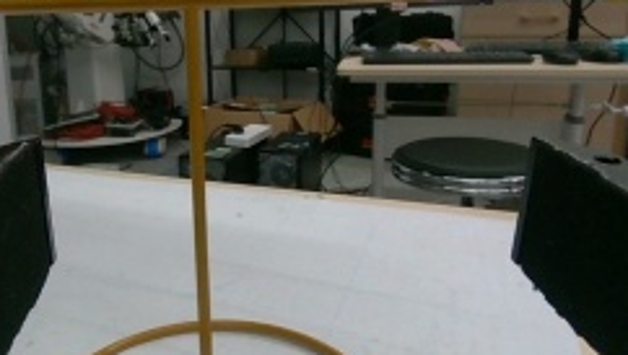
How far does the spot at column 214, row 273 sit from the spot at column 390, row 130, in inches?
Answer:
Best guess: 62.7 in.
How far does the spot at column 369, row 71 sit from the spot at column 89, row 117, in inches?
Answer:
Best guess: 79.9 in.
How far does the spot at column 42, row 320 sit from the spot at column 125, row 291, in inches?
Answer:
Best guess: 2.1 in.
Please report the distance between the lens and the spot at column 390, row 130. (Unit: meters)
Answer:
It's about 1.924 m away.
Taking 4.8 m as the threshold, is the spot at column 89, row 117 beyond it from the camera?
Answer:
Nope
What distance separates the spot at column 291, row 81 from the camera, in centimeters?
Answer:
It's roughly 344.5 cm from the lens.
